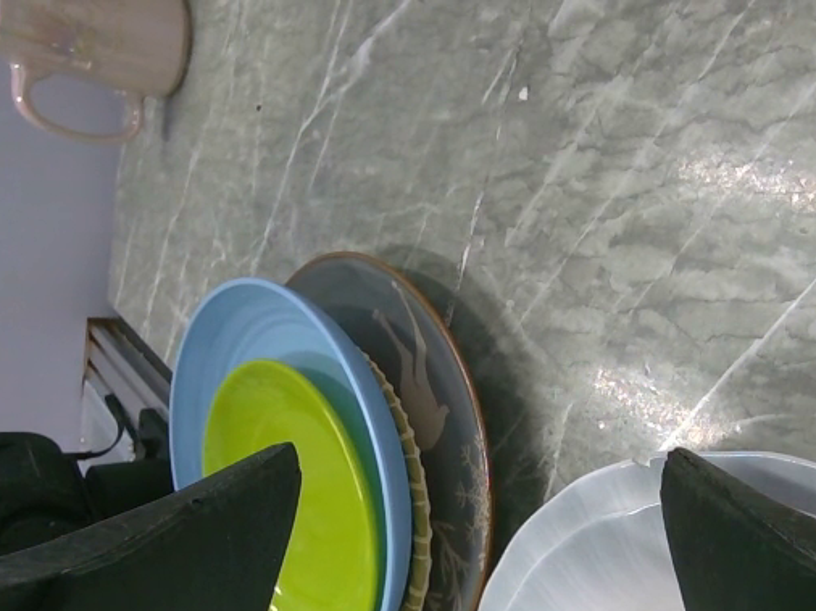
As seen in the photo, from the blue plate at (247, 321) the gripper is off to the right.
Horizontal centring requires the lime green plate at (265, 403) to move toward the right.
